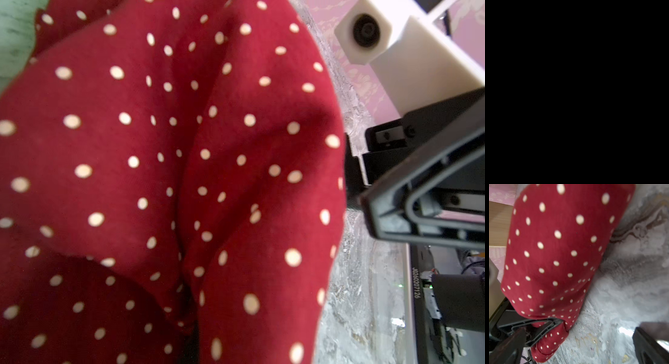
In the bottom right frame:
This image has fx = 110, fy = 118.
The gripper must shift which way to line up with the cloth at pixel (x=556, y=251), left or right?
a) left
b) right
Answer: a) left
